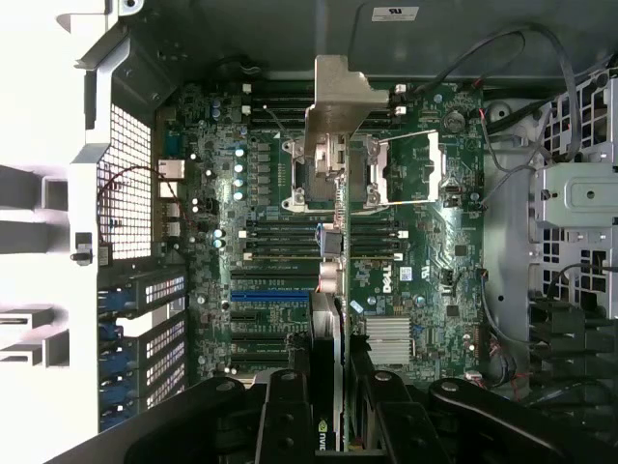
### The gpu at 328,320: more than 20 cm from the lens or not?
No

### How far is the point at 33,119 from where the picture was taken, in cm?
39.0 cm

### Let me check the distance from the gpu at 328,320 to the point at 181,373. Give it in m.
0.252 m

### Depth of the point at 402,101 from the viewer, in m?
0.350 m

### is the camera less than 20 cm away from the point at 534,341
No

